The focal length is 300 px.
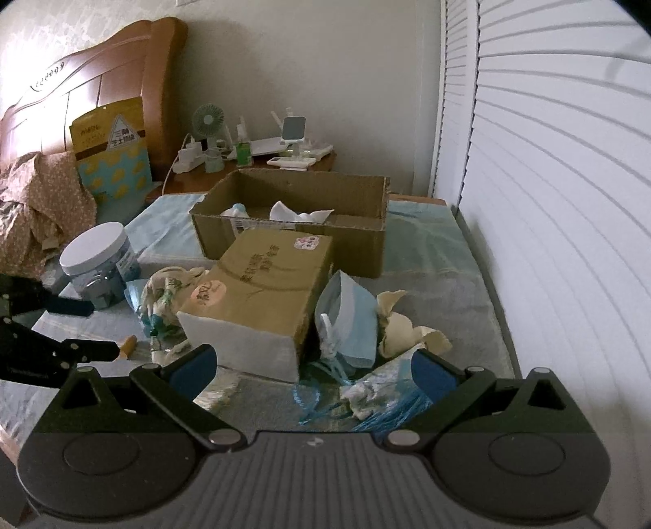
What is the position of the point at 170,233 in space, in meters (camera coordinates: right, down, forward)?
(-0.228, -0.074, 0.436)

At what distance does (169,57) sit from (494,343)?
1101mm

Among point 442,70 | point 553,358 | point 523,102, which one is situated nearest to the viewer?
point 553,358

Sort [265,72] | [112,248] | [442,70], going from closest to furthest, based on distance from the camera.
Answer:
[112,248], [442,70], [265,72]

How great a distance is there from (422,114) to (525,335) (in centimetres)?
82.8

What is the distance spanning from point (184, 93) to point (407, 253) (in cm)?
102.6

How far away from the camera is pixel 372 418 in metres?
0.189

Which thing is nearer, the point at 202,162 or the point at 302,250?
the point at 302,250

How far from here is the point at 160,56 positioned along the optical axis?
0.689 metres

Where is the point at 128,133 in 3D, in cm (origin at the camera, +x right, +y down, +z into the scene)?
(-57.6, -45.5, 72.6)

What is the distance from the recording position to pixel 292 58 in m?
0.783

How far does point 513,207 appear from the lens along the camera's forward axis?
27.5cm

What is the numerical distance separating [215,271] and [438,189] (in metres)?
0.782

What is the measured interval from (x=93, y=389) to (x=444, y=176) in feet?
2.828

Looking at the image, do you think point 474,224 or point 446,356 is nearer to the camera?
point 446,356

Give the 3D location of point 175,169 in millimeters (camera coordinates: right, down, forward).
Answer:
(-442, -352, 845)

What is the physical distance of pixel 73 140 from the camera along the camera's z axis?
0.608 m

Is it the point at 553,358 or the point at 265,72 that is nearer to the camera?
the point at 553,358

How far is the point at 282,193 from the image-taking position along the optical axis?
42.9 centimetres

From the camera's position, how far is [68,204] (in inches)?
25.34

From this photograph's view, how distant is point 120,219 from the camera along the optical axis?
2.259 feet

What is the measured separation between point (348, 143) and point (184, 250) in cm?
74.4

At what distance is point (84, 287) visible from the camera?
286 mm
